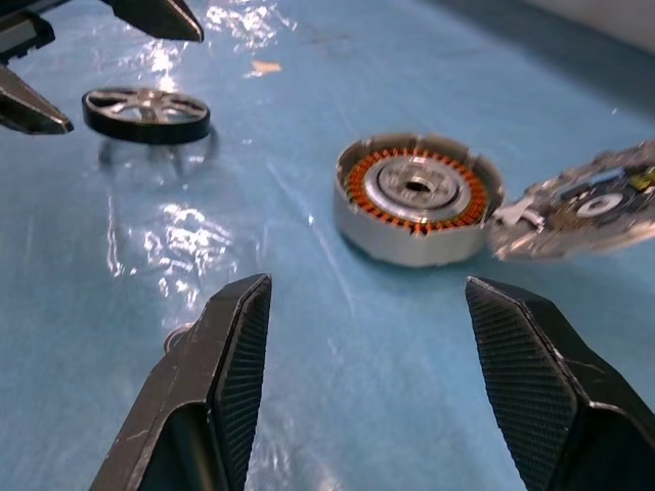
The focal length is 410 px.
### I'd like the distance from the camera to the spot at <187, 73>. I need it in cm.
Close to 37.1 cm.

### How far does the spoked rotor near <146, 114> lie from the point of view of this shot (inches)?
The depth is 11.1 in.

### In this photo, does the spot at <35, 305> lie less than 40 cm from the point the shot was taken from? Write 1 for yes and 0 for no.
1

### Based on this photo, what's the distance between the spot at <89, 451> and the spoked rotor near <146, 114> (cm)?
~21.7 cm

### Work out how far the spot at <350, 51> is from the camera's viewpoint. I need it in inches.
Around 16.9 in.

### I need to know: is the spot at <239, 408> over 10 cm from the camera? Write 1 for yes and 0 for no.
0

